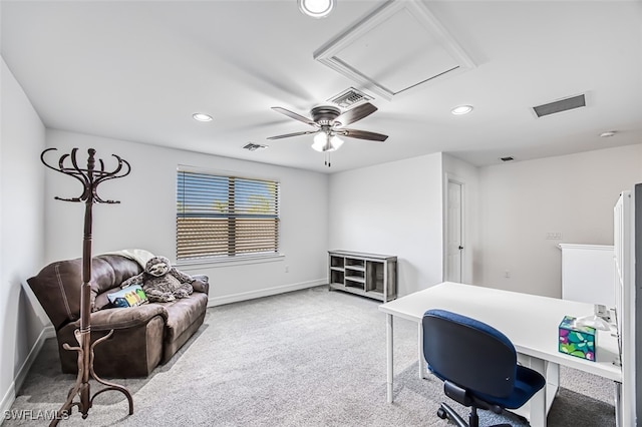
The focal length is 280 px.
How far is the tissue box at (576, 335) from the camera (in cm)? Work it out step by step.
Opposite edges: (575, 317), (575, 357)
Actual size ≈ 18.4 cm
Size in the image = 357 - 317 = 40 px
Depth = focal length × actual size / size in the image = 280 × 18.4 / 40 = 128.8 cm
